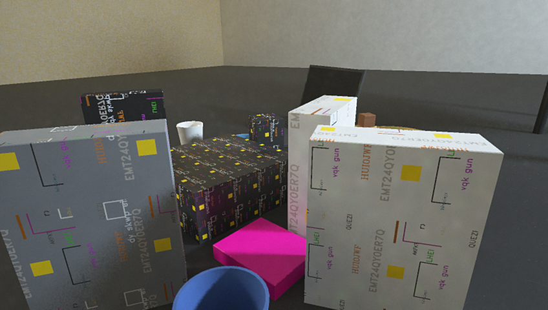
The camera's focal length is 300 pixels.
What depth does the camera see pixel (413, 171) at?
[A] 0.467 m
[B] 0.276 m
[B] 0.276 m
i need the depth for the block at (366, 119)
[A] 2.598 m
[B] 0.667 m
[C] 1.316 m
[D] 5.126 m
[B] 0.667 m
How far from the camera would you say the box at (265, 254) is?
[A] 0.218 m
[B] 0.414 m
[B] 0.414 m
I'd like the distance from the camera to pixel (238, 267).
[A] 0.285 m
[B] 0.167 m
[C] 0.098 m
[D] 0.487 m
[A] 0.285 m
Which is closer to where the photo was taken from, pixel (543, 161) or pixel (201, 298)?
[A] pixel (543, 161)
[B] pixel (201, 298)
[B] pixel (201, 298)
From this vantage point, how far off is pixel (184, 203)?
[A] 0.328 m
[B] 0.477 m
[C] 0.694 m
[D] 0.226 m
[B] 0.477 m
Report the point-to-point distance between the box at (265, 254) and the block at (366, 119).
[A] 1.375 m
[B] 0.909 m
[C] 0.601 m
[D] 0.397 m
[D] 0.397 m
